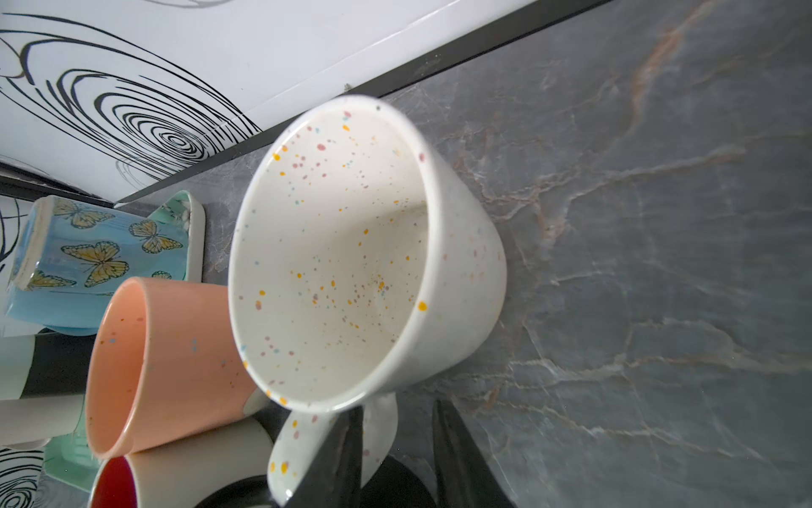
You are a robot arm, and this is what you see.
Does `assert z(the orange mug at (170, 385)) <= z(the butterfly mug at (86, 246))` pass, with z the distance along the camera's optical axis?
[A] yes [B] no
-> [A] yes
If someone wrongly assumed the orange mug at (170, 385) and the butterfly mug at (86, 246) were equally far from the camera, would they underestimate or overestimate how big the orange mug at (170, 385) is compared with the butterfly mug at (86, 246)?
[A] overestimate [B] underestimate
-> [A] overestimate
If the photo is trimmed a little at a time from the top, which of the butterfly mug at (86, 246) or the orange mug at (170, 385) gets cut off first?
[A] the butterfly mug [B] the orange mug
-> [A] the butterfly mug
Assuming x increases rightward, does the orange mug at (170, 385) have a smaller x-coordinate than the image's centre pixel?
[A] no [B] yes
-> [B] yes
